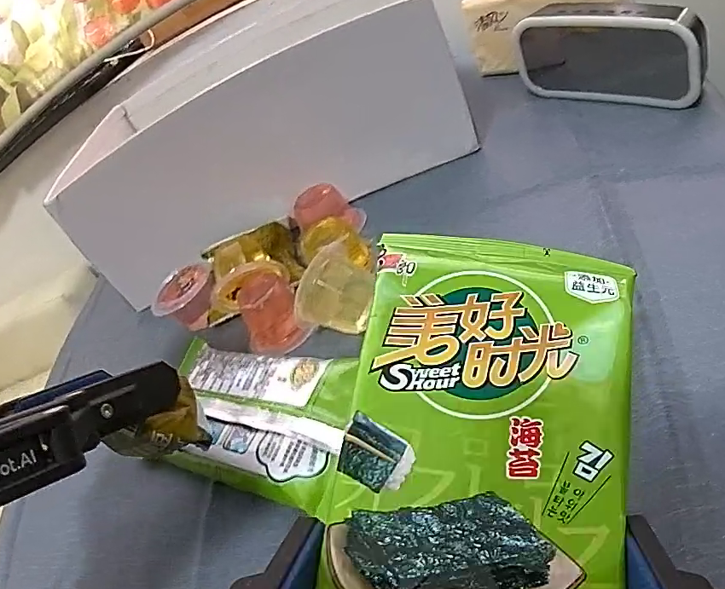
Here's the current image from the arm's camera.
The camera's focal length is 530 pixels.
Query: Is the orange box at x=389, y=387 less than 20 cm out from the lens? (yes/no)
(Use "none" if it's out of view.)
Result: none
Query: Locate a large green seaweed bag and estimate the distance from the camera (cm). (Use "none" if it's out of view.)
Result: x=484, y=450, 11.0 cm
